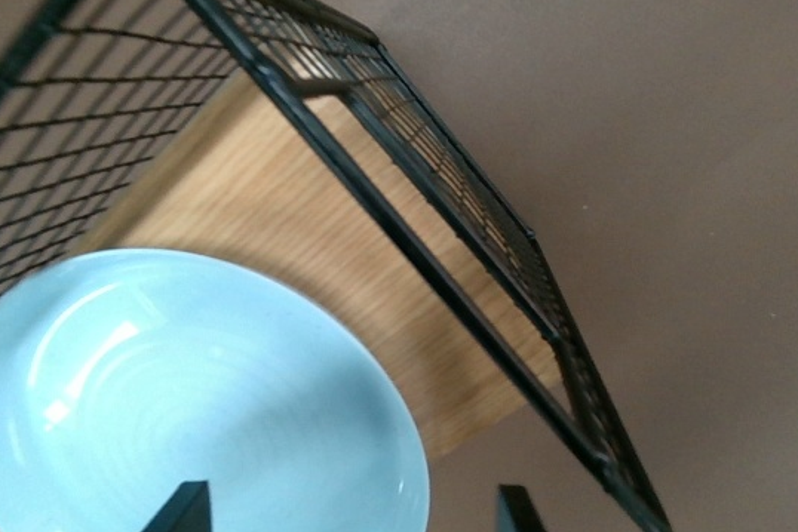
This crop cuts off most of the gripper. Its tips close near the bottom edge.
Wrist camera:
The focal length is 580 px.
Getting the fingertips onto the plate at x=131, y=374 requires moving 9.0 centimeters to the left, 2.4 centimeters up and 5.9 centimeters forward.
